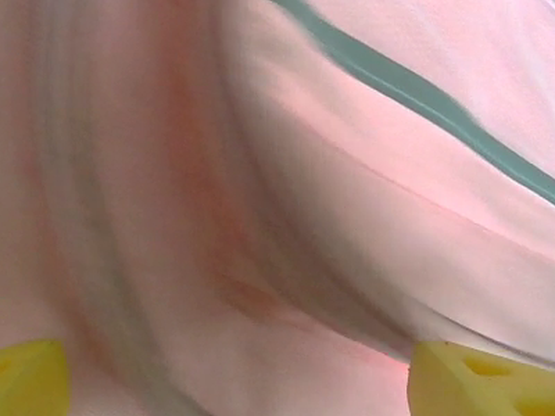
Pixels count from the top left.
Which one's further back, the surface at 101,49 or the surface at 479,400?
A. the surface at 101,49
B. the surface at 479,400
A
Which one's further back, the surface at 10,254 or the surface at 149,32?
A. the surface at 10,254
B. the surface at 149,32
A
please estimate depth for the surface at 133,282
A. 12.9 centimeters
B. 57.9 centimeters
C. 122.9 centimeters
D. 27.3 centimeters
A
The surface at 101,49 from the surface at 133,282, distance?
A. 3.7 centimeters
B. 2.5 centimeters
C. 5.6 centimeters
C
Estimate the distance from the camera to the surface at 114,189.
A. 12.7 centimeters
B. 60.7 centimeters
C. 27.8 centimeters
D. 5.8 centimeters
A
